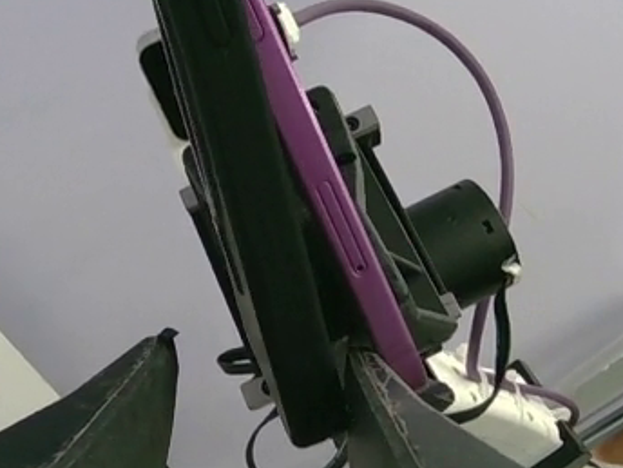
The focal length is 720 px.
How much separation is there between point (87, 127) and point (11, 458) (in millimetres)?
738

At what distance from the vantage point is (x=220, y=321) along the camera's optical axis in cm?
83.9

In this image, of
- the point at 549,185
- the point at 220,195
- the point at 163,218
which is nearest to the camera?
the point at 220,195

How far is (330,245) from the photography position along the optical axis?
0.160 meters

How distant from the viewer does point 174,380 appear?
141 mm

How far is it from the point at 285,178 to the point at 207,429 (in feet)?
2.600

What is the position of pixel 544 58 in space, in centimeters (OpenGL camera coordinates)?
(26.2, 19.6, -82.6)

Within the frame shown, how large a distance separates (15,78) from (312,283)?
2.377ft

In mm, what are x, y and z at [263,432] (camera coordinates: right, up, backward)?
(-60, -248, -876)

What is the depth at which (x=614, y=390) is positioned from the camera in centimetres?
92.9

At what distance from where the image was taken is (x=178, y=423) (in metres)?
0.861

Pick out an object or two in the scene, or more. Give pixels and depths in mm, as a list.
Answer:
- case [241,178]: 122 mm
- phone [325,204]: 157 mm

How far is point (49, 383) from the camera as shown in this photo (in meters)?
0.833

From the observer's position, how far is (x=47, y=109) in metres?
0.768

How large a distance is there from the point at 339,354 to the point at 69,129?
2.302 ft

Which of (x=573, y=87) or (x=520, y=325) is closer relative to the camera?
(x=573, y=87)

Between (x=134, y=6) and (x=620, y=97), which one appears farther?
(x=620, y=97)

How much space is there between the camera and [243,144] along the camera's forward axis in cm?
12.1
